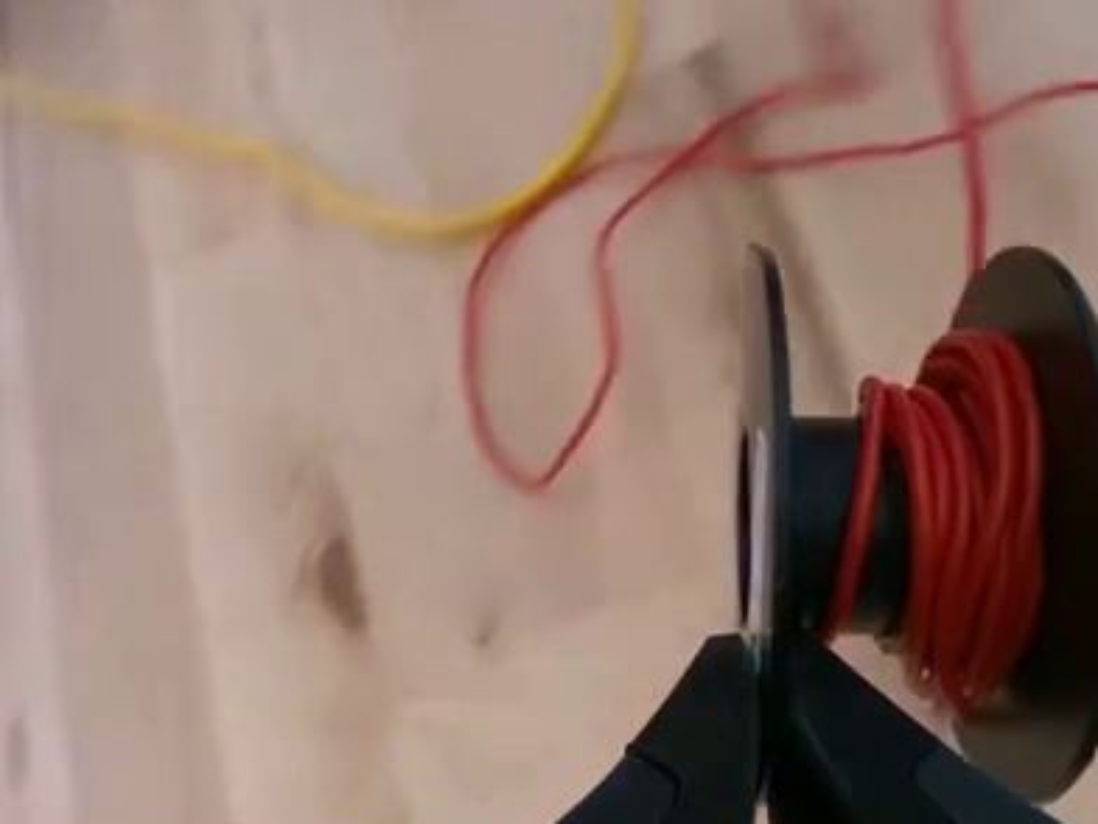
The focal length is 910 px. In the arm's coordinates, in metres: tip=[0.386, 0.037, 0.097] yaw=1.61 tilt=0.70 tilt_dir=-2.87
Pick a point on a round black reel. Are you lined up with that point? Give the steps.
Round black reel: at (1029, 738)
Where the gripper would land if lowered vertically: (812, 738)
Gap right in the picture ≈ 0.030 m
Gap up in the picture ≈ -0.009 m
Picture right, in the arm's axes = (cos(yaw), sin(yaw)) = (cos(1.61), sin(1.61)) = (-0.039, 0.999)
Picture up, in the arm's axes = (-sin(yaw), cos(yaw)) = (-0.999, -0.039)
Move = gap right · picture right + gap up · picture up = 0.030 · (-0.039, 0.999) + (-0.009) · (-0.999, -0.039) = (0.008, 0.030) m
Target = tip + move = (0.386, 0.037) + (0.008, 0.030) = (0.394, 0.067) m
Distance to move = √(0.008² + 0.030²) = 0.031 m
Lined up (within 0.02 m)? 0.031 ≥ 0.02, so no
